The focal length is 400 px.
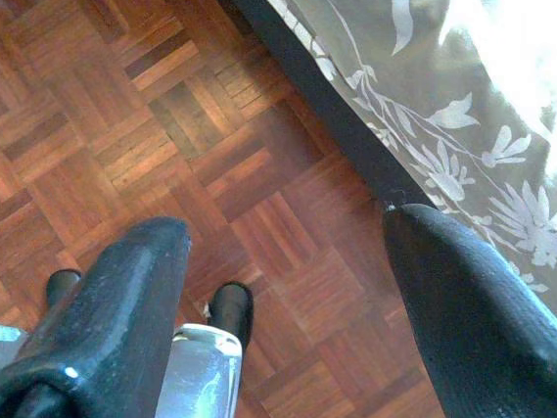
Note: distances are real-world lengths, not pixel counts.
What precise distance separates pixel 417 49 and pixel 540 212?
0.167 meters

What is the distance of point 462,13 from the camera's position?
0.278 m

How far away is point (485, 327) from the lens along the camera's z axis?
61 mm

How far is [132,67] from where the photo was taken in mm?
692

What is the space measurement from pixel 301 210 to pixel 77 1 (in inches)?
21.22

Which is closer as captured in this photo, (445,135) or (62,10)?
(445,135)

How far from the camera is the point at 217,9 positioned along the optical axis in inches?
27.21

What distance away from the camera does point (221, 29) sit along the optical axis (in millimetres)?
691

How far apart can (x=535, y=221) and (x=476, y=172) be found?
0.208ft

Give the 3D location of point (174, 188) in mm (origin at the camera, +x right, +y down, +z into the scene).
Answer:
(-181, -36, 684)

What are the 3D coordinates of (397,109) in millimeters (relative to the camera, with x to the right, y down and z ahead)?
(118, -99, 388)

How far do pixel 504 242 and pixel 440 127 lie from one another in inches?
5.56

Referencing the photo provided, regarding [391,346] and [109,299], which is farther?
[391,346]

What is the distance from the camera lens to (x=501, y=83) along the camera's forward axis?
0.284 m

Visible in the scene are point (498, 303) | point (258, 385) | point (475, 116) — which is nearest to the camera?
point (498, 303)

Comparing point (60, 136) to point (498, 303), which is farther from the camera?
point (60, 136)

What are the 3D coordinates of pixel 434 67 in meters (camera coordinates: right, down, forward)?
(0.124, -0.114, 0.312)

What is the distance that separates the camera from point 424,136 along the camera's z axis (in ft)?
1.256

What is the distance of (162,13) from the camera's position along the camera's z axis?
69.3 cm

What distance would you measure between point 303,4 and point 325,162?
1.000 feet

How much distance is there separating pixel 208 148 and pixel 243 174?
0.253 feet

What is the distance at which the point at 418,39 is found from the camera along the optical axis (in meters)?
0.308

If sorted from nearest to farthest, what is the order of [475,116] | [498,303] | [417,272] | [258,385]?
1. [498,303]
2. [417,272]
3. [475,116]
4. [258,385]
